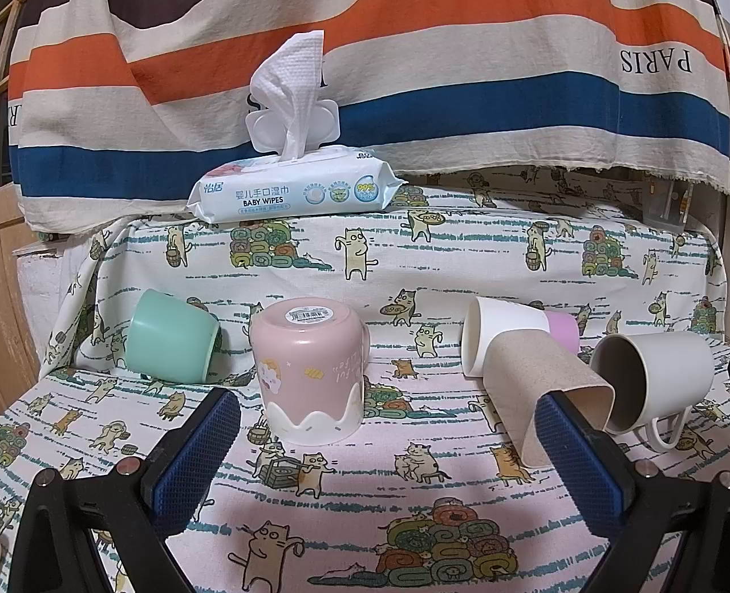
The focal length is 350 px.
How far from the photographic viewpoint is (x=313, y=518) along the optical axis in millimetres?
181

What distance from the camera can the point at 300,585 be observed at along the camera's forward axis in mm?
134

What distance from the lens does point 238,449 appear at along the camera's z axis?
0.771ft

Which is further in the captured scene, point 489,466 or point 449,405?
point 449,405

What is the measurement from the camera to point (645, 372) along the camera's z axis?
0.189 meters

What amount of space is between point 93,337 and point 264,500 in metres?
0.301

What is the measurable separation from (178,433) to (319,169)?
0.293 meters

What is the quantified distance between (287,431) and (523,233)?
12.02 inches

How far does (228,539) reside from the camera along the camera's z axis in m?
0.158

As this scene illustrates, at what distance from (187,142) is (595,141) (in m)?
0.478

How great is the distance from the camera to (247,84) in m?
0.341

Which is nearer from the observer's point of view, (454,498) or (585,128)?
(454,498)

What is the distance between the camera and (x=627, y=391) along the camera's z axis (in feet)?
0.803

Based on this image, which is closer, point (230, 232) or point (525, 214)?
point (230, 232)

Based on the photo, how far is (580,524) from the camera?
0.496 feet

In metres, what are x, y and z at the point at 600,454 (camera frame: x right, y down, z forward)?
(0.058, 0.040, 0.067)

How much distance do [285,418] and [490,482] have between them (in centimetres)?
15.1

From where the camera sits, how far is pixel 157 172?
1.152ft

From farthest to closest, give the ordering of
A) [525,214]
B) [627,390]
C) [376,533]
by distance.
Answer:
[525,214] → [627,390] → [376,533]

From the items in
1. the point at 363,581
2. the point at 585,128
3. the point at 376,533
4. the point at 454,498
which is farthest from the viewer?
the point at 585,128

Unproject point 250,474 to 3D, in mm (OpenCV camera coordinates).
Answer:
(-80, 123, 212)

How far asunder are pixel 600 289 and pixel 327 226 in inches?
13.41

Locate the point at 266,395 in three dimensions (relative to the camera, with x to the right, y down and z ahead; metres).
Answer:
(-0.073, 0.073, 0.244)
